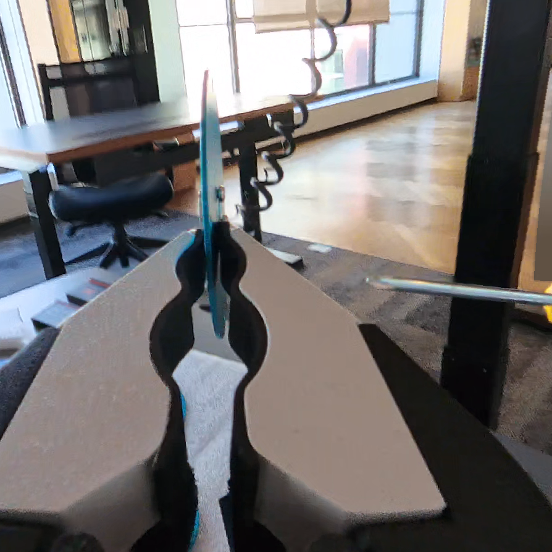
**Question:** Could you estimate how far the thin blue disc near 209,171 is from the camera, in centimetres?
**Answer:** 11.6

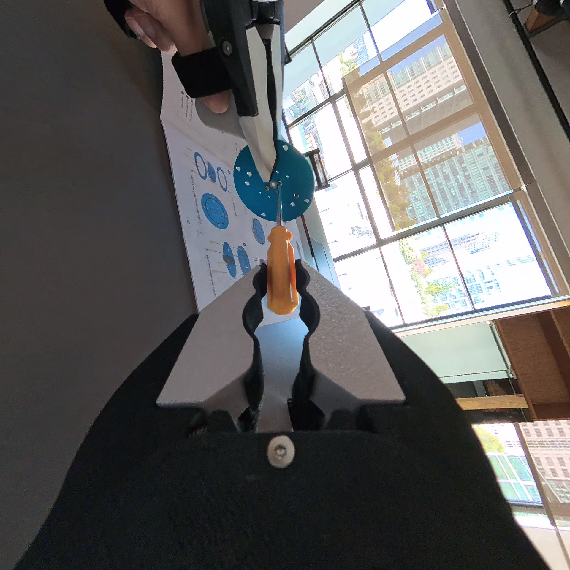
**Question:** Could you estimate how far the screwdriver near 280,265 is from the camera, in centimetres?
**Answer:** 14.1

